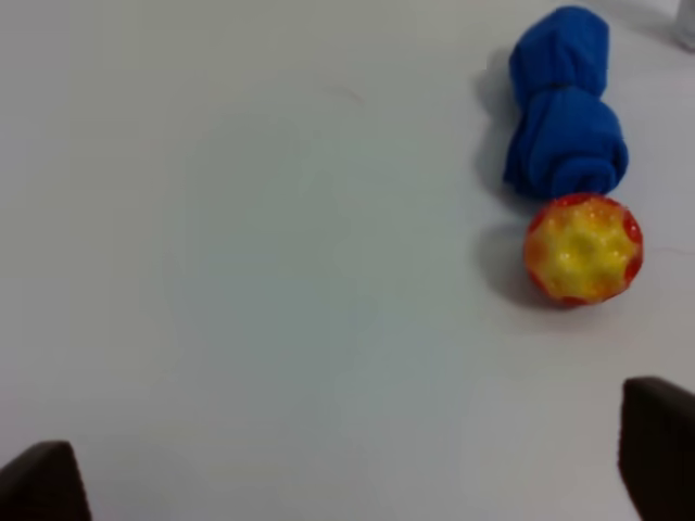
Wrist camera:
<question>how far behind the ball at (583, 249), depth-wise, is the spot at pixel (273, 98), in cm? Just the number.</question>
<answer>15.4</answer>
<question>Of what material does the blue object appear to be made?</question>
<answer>The blue object appears to be made of fabric.</answer>
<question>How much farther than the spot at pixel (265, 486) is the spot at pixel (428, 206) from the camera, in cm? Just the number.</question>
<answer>10.9</answer>
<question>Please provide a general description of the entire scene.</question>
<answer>The photograph shows a pale, largely empty surface with a bundled blue cloth item and a shiny red and yellow ball close together towards the upper right. Dark gripper parts are visible at the lower left and lower right edges. A small portion of a light grey object also appears in the upper right corner.</answer>
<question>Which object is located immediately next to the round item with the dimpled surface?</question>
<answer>A bundled blue cloth item is immediately next to the round item.</answer>
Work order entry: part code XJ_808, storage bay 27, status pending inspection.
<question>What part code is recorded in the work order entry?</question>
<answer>The part code recorded in the work order entry is XJ_808.</answer>
